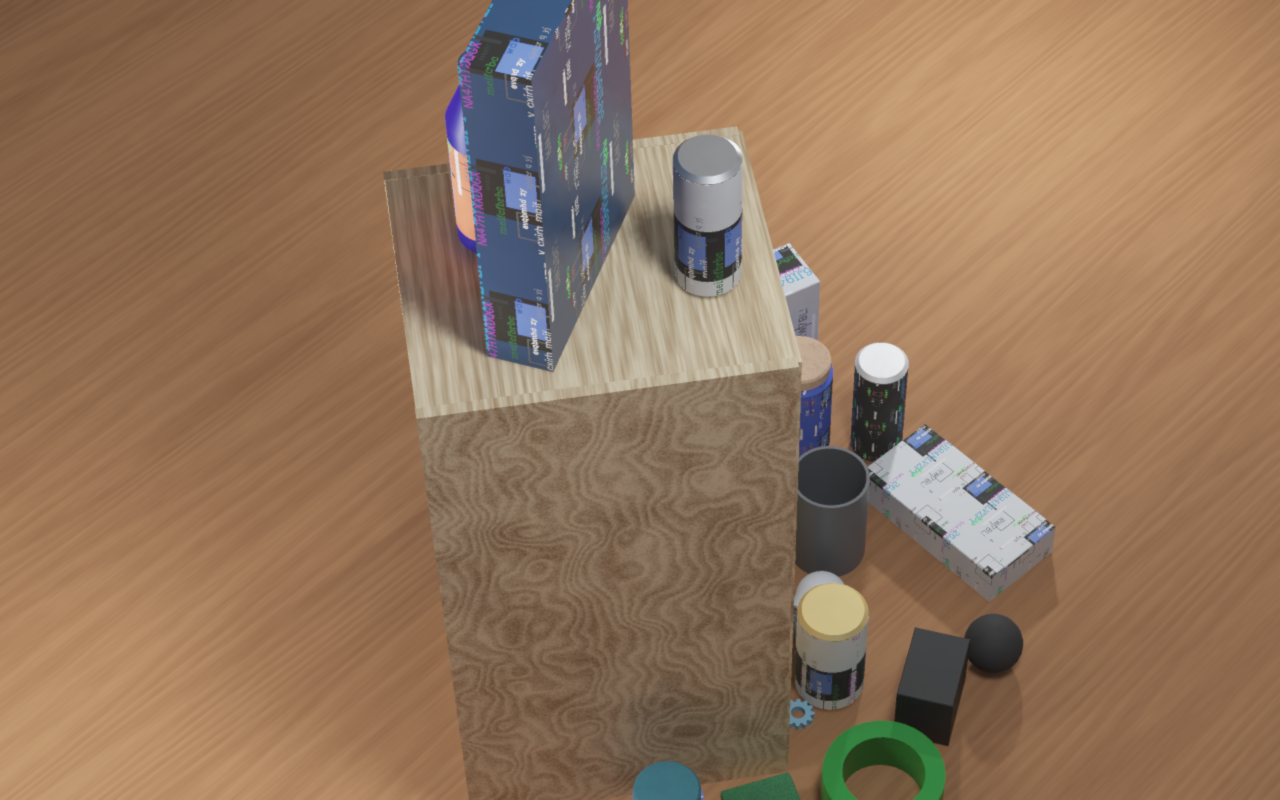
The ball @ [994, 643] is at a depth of 2.5 meters.
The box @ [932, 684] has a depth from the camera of 2.5 meters.
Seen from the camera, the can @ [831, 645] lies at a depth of 2.5 meters.
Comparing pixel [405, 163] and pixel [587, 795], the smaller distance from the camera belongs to pixel [587, 795].
